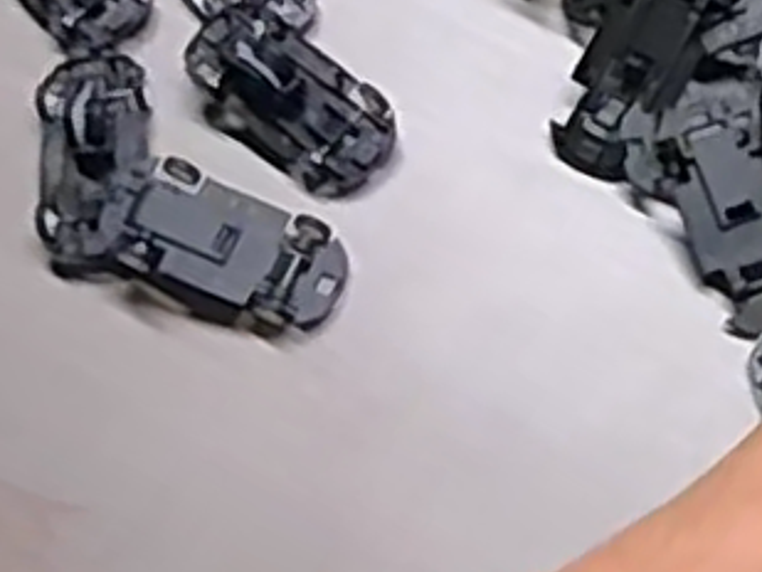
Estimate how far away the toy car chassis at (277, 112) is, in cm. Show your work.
Endpoints: (196, 31), (384, 169)
Physical size ~ 6.7 cm
Size in pixels = sqrt((384 - 196)**2 + (169 - 31)**2) = 233 px
Focal length ~ 1430 px
Distance from the camera = focal length * physical size / size in pixels = 1430 * 6.7 / 233 = 41.1 cm
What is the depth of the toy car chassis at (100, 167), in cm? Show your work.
Endpoints: (96, 55), (93, 276)
Physical size ~ 6.3 cm
Size in pixels = sqrt((96 - 93)**2 + (276 - 55)**2) = 221 px
Distance from the camera = focal length * physical size / size in pixels = 1430 * 6.3 / 221 = 40.8 cm
